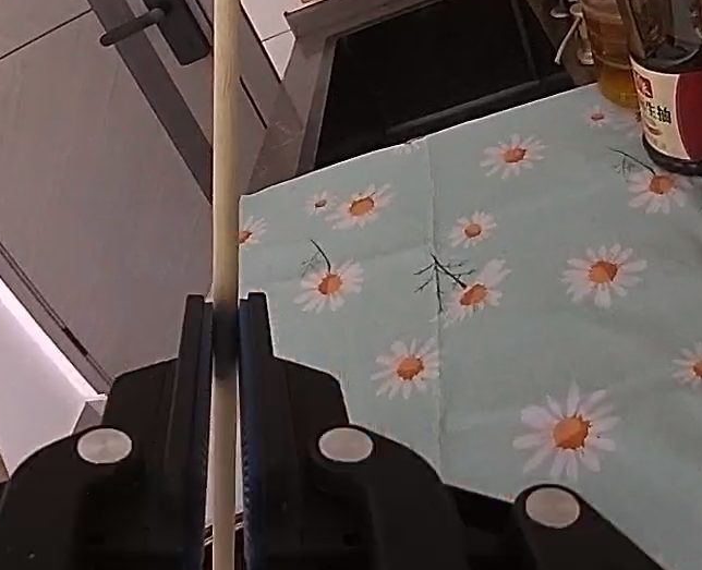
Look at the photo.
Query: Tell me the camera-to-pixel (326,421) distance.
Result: 9.5 centimetres
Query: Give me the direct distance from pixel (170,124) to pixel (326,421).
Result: 129.2 centimetres
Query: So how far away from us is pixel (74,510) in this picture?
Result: 6.9 centimetres
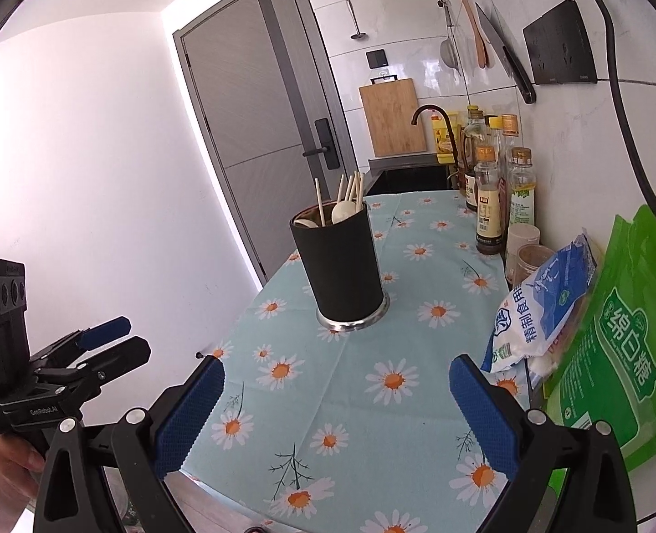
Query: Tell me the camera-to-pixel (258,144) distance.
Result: 150.6 centimetres
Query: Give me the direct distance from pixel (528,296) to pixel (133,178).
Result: 168.8 centimetres
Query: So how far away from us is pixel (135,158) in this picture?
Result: 120.0 centimetres
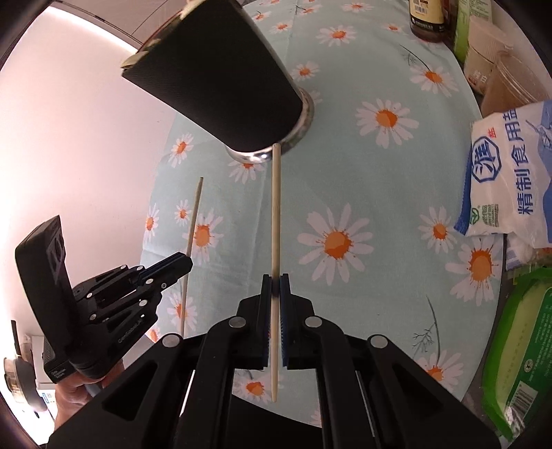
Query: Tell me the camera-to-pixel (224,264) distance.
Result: 22.5 centimetres
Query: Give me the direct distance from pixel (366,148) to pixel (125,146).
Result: 150.3 centimetres
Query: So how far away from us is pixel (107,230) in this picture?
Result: 107.7 centimetres
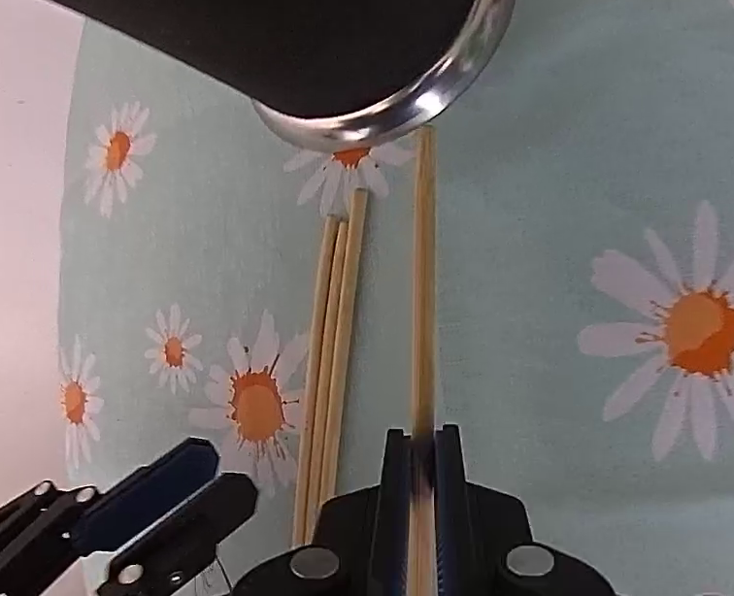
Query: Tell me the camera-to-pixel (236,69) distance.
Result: 16.8 centimetres
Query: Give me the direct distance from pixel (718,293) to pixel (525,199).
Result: 6.4 centimetres
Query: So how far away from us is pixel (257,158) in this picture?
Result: 23.3 centimetres
